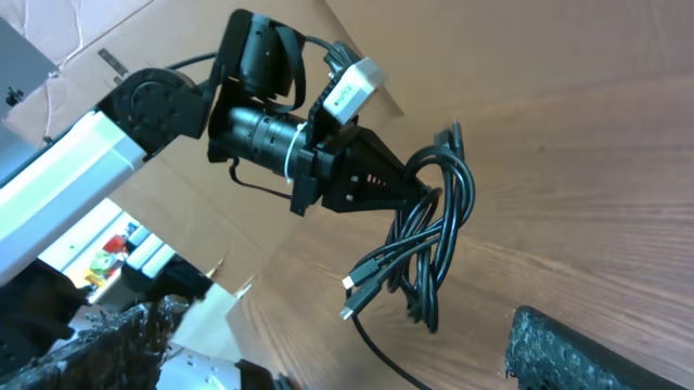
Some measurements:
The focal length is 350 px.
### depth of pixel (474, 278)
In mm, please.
516 mm

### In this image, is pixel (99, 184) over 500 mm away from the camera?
No

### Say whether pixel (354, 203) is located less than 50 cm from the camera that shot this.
Yes

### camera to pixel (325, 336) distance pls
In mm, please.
638 mm

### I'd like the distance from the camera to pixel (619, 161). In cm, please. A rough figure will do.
49 cm

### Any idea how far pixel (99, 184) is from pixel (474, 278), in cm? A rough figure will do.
47 cm

